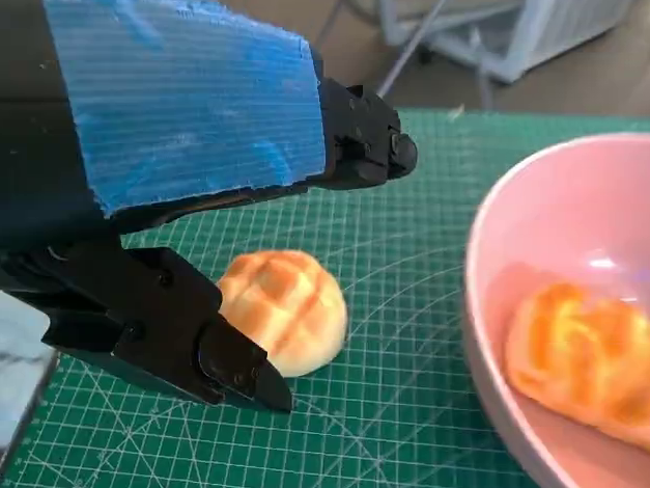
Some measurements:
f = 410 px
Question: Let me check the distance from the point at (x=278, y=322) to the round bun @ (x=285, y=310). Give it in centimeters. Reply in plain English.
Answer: From the point at (x=278, y=322) to the round bun @ (x=285, y=310) it is 0.7 centimetres.

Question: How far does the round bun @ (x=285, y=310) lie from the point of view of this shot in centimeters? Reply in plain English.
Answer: The distance from the camera to the round bun @ (x=285, y=310) is 20.5 centimetres.

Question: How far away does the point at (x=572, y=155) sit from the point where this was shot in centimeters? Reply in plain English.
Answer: The point at (x=572, y=155) has a depth from the camera of 21.4 centimetres.

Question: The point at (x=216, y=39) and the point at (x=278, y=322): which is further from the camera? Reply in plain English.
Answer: Of the pair the point at (x=216, y=39) and the point at (x=278, y=322), the one farther out is the point at (x=278, y=322).

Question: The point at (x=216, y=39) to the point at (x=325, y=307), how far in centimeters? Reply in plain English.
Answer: distance from the point at (x=216, y=39) to the point at (x=325, y=307) is roughly 16.4 centimetres

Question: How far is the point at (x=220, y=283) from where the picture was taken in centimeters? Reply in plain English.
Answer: In this image, the depth of the point at (x=220, y=283) is roughly 22.2 centimetres.

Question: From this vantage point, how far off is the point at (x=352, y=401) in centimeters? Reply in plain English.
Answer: The depth at the point at (x=352, y=401) is 22.9 centimetres.

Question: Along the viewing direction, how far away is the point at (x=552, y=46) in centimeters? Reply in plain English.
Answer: From the lens, the point at (x=552, y=46) is about 133.4 centimetres away.

